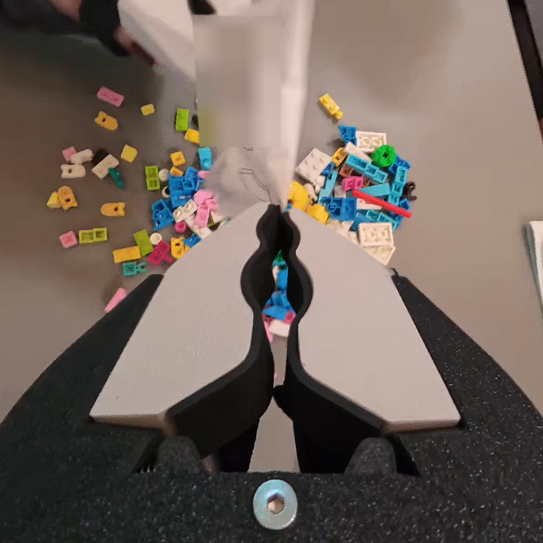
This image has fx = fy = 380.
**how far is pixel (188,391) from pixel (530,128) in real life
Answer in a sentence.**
They're about 367 millimetres apart.

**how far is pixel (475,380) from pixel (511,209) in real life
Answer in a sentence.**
They're about 282 millimetres apart.

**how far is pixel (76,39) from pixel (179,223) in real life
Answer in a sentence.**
They're about 161 millimetres apart.

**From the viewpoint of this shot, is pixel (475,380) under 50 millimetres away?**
No

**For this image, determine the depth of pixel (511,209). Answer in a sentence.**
Pixel (511,209) sits about 297 millimetres away.

